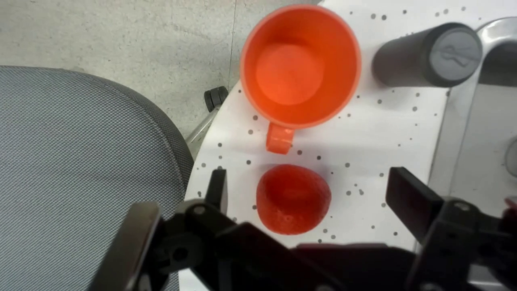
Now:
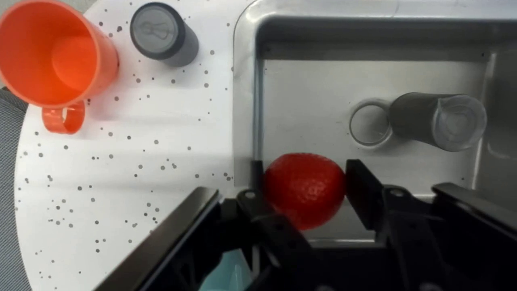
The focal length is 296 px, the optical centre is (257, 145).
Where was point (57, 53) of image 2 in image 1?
[264, 62]
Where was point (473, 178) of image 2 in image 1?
out of view
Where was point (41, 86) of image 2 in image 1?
[266, 100]
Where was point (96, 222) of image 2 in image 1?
hidden
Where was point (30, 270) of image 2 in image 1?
[187, 288]
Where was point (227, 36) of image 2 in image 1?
hidden
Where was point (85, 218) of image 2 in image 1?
hidden
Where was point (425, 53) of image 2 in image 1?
out of view
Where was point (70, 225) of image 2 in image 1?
hidden
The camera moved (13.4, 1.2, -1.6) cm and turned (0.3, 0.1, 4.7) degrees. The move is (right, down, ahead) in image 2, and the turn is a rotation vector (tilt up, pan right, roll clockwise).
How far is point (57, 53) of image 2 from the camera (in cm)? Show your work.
In image 1: (264, 62)
Lens distortion: small
Without the rotation = (264, 62) rotated by (-0.3, -0.1, -4.7) degrees = (257, 63)
Disparity in x = 257 - 57 = 200 px
Pixels from centre = 257 - 257 = 0 px
Depth = (focal length × move right - pixels from centre × move ahead) / disparity = (296 × 13.4 - 0 × (-1.6)) / 200 = (3966.4 - 0) / 200 = 3966.4 / 200 = 19.8 cm
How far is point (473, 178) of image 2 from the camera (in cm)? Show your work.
In image 1: out of view, so can't triangulate
Estimated depth ≈ 27.8 cm
